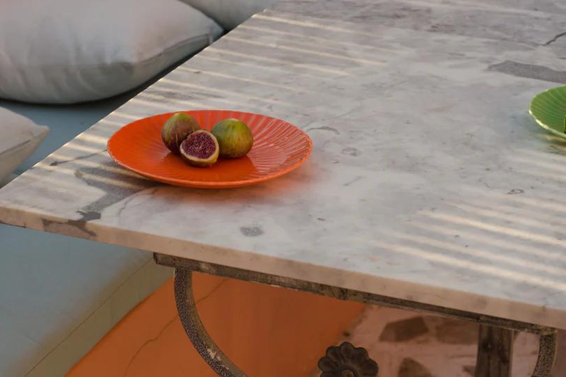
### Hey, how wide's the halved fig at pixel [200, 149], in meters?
0.043 m

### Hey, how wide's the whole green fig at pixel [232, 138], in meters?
0.047 m

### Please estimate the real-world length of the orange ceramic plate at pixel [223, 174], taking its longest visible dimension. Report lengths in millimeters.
227 mm

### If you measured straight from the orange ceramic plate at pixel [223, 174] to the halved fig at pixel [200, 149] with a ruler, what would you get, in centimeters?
3.8 cm

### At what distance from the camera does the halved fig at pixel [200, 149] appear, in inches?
62.1 in

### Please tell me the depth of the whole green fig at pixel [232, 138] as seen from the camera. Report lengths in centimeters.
158.1 cm

